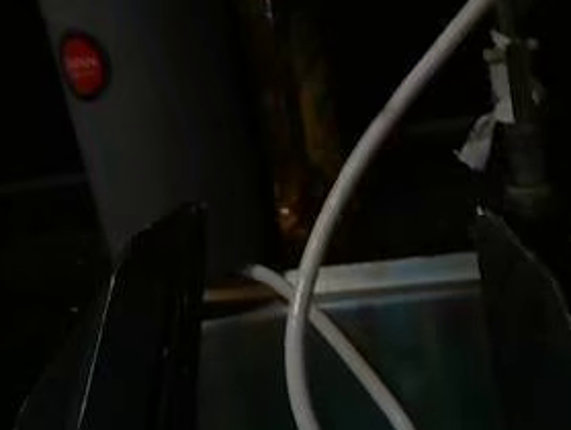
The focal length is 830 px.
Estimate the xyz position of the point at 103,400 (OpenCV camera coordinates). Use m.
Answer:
(-0.015, 0.015, 0.071)

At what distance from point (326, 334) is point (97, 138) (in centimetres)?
19.5

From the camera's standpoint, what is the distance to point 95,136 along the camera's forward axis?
1.762 ft

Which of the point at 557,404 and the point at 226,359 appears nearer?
the point at 557,404

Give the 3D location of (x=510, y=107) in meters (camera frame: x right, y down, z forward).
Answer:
(0.143, -0.069, 0.517)

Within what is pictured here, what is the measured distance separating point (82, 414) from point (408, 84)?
40.6 centimetres

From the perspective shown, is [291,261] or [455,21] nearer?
[455,21]

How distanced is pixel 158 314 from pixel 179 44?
1.476 feet

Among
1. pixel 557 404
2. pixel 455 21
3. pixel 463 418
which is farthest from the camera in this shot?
pixel 463 418

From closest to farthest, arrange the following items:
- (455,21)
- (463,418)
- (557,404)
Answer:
(557,404)
(455,21)
(463,418)

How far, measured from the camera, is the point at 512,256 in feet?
0.316

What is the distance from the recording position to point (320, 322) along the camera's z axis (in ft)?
1.743

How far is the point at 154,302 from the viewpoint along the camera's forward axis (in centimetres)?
8.3

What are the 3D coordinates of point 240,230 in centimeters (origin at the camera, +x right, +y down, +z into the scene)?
(-3.1, 0.9, 56.7)

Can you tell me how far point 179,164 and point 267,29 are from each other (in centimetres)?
10.9

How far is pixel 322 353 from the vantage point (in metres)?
0.542

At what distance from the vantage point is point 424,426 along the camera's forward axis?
54.1 centimetres

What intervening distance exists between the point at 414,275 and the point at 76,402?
469 mm

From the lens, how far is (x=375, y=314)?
52.9 centimetres

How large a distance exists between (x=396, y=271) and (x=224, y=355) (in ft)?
0.404

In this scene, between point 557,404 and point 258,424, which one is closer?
point 557,404

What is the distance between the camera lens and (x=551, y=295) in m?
0.086

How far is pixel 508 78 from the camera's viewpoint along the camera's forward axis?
51.3 cm
